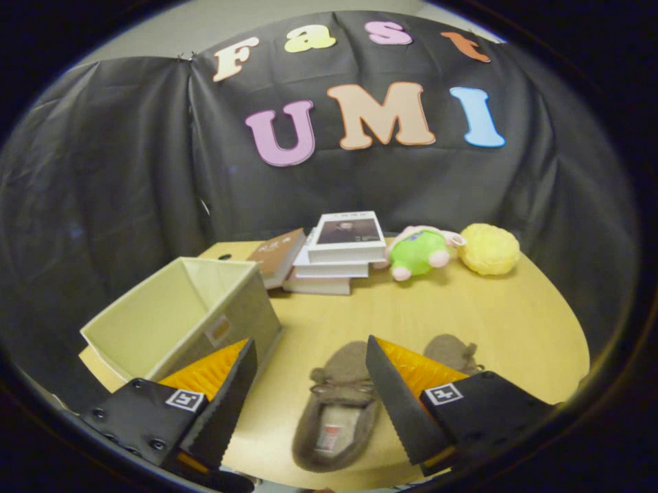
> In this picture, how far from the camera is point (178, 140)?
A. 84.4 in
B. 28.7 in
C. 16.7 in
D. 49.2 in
B.
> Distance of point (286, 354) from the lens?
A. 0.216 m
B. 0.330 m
B.
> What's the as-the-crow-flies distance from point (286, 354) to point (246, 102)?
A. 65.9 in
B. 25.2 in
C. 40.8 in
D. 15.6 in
C.
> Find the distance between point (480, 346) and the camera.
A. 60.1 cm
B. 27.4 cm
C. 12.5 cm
B.
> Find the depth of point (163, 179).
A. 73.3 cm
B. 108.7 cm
A.
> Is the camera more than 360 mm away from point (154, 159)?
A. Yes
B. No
A.
